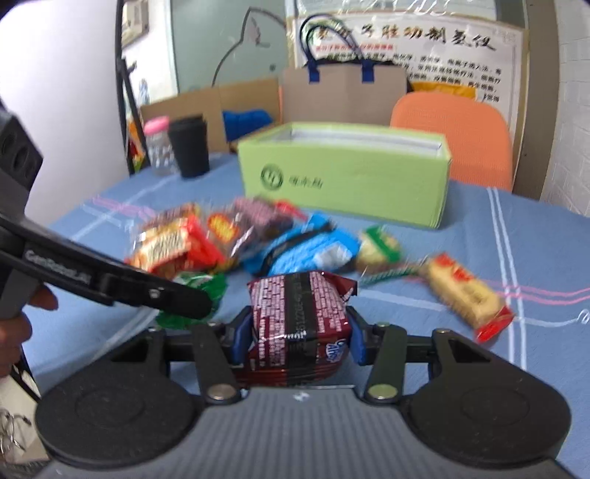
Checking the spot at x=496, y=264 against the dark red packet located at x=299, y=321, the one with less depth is the dark red packet located at x=299, y=321.
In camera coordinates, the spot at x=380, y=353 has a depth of 7.5 cm.
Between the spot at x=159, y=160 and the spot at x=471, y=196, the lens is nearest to the spot at x=471, y=196.
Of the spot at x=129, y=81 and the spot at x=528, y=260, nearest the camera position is the spot at x=528, y=260.
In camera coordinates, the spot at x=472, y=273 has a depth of 24.2 cm.
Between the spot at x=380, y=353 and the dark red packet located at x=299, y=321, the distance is 4.8 cm.
